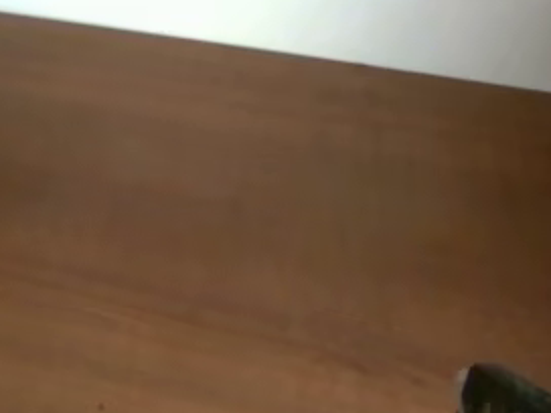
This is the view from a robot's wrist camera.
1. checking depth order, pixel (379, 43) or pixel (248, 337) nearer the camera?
pixel (248, 337)
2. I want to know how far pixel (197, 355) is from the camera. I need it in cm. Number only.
62.0
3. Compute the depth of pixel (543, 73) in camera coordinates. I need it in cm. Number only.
88.4
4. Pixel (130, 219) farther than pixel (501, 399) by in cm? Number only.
60.0
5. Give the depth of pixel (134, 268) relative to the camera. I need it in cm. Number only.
66.1
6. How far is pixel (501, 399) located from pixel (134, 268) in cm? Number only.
59.3
